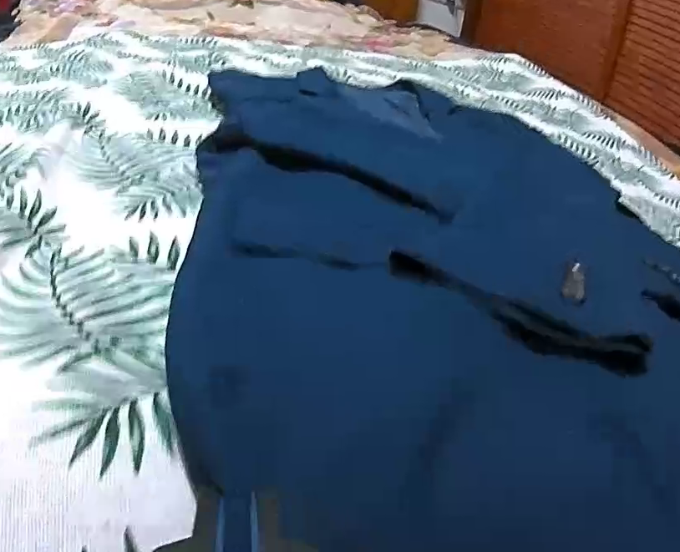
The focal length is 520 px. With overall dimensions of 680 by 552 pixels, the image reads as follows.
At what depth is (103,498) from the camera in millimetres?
117

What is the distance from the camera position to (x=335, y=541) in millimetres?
119

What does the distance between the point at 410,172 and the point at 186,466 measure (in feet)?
0.973

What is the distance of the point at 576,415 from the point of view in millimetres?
174

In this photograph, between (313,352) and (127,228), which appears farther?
(127,228)

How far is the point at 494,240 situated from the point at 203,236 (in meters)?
0.172

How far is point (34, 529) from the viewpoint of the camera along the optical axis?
10.4cm

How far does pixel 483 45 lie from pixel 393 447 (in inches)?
75.33

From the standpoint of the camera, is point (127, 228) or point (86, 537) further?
point (127, 228)

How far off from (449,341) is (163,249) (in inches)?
5.85

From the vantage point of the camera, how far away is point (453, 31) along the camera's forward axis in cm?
206.5

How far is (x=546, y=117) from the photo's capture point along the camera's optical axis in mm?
827

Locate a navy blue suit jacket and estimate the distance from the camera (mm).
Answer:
[486, 336], 213 mm

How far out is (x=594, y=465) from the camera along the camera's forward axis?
15.2 centimetres

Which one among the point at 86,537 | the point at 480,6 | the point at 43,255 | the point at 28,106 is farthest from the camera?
the point at 480,6

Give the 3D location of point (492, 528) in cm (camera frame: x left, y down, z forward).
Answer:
(-4.6, 6.8, 13.0)

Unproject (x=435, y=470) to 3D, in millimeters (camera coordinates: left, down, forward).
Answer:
(-30, 55, 143)

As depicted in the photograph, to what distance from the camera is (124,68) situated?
604 millimetres
